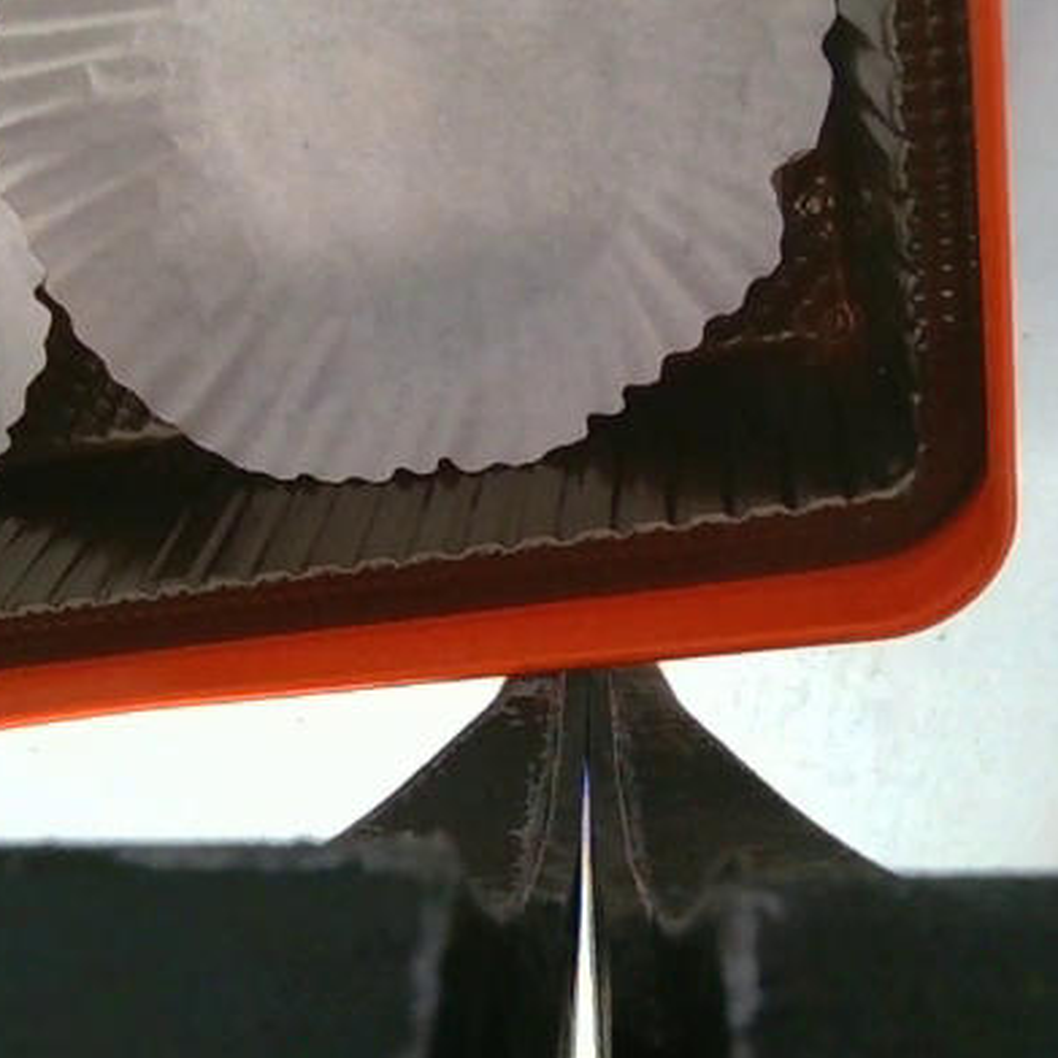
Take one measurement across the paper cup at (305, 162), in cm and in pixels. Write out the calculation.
True size ≈ 9.4 cm
Edge pixels: (1, 162), (786, 162)
Apparent size = 786 − 1 = 785 px
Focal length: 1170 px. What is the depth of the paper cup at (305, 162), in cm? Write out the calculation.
Depth = focal length × true size / apparent size = 1170 × 9.4 / 785 = 14.0 cm
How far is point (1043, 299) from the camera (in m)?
0.15
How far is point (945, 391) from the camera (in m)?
0.13
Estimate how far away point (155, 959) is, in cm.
3.2
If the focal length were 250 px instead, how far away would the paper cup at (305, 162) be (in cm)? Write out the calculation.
Depth = focal length × true size / apparent size = 250 × 9.4 / 785 = 3.0 cm
